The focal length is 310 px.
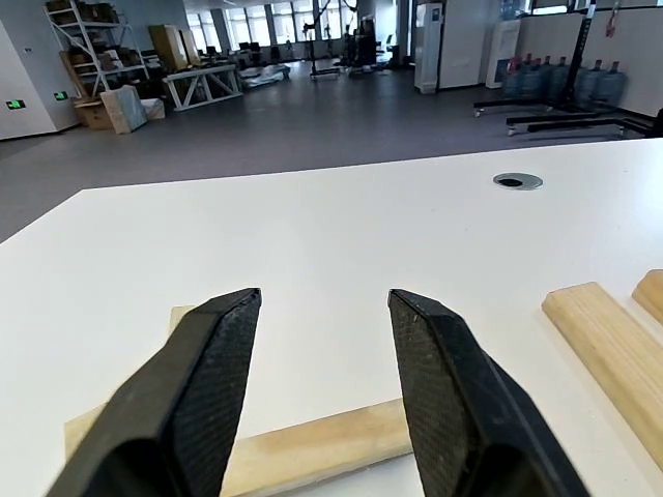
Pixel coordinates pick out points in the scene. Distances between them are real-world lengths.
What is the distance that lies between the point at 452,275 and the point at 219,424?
0.22 m

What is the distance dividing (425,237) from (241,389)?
25.3 cm

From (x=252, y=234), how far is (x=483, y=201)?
0.832 ft

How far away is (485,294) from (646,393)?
10.0 centimetres

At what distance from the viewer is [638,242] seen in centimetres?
26.5

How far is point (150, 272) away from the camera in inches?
11.43

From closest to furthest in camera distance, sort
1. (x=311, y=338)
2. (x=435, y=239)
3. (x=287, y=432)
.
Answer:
1. (x=287, y=432)
2. (x=311, y=338)
3. (x=435, y=239)

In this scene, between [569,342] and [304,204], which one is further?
[304,204]

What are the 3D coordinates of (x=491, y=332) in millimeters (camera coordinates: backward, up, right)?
(-204, -40, 104)

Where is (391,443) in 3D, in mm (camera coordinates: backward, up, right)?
(-143, -78, 27)

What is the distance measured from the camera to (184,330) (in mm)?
68

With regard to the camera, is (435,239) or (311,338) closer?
(311,338)

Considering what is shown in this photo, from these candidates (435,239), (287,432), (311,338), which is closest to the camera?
(287,432)

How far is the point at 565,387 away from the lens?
171 millimetres

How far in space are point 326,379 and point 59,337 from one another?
0.21 m

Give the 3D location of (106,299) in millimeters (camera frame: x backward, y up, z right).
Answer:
(-266, -24, -189)

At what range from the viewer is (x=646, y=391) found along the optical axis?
15.2cm

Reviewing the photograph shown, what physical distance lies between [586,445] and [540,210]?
24.2 centimetres

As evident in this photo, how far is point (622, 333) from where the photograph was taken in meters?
0.18

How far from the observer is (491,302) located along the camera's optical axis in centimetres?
22.5

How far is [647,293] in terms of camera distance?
21.0 centimetres

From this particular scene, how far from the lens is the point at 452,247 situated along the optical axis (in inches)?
11.10

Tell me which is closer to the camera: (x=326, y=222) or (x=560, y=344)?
(x=560, y=344)
